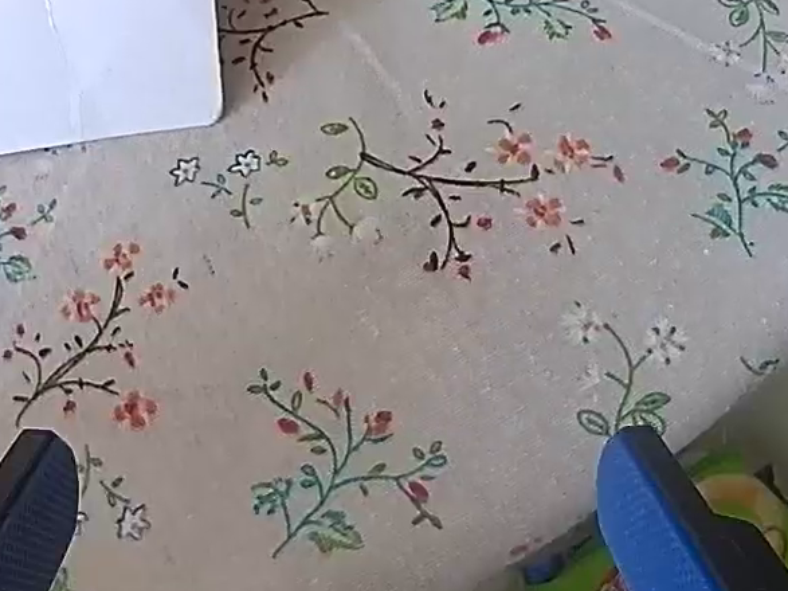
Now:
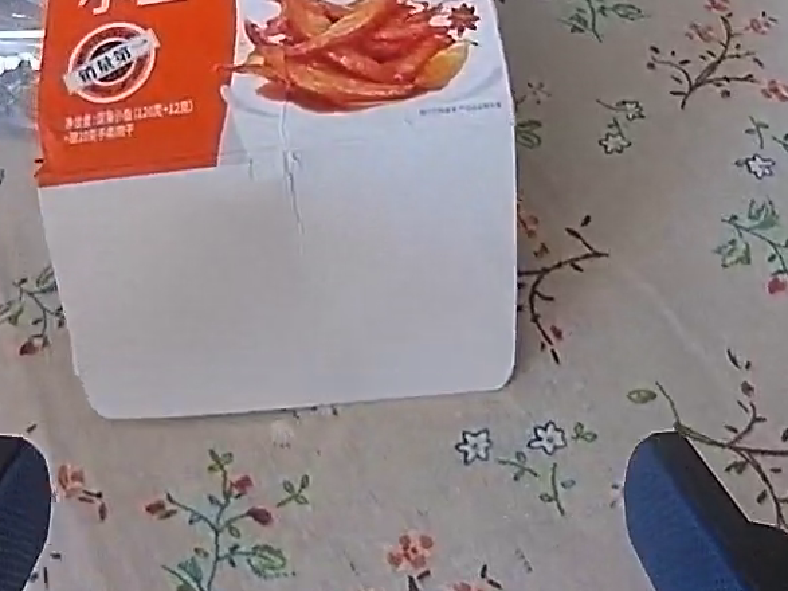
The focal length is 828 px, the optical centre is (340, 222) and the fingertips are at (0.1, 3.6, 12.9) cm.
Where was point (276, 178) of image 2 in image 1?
out of view
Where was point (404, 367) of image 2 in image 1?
[133, 107]
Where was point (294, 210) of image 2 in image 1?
out of view
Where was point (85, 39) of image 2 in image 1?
out of view
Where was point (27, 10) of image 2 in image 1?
out of view
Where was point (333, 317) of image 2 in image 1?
[72, 67]
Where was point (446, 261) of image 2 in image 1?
[153, 13]
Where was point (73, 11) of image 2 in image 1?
out of view
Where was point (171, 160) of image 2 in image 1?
out of view
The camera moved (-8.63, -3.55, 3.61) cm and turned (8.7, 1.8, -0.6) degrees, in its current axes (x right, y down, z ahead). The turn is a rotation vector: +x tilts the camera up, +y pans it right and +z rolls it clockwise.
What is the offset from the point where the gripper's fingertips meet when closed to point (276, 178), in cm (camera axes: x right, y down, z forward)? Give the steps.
Match in image 1: out of view, so can't triangulate
Depth ~ 19.9 cm
Right of the camera = (x - centre x) * depth / focal length = (276 - 340) * 19.9 / 828 = -1.5 cm
Down from the camera = (y - centre y) * depth / focal length = (178 - 222) * 19.9 / 828 = -1.1 cm
Offset = (right, down, depth) - fingertips = (-1.5, -1.1, 19.9) - (0.1, 3.6, 12.9) = (-1.6, -4.7, 7.0) cm
Between the fingers? no
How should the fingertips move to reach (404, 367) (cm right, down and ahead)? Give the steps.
Match in image 1: (133, 107)
Lens distortion: small
With the camera's turn undone = (133, 107) rotated by (-8.7, -1.8, 0.6) degrees = (108, 231)
Disparity in x = 108 - 404 = -296 px
Pixels from centre = 108 - 340 = -232 px
Depth = (focal length * move right - pixels from centre * move ahead) / disparity = (828 * (-8.63) - (-232) * 3.61) / (-296) = (-7145.64 - (-837.52)) / (-296) = -6308.12 / (-296) = 21.3 cm
Right of the camera = (x - centre x) * depth / focal length = (404 - 340) * 21.3 / 828 = 1.6 cm
Down from the camera = (y - centre y) * depth / focal length = (367 - 222) * 21.3 / 828 = 3.7 cm
Offset = (right, down, depth) - fingertips = (1.6, 3.7, 21.3) - (0.1, 3.6, 12.9) = (1.5, 0.1, 8.4) cm
Between the fingers? no
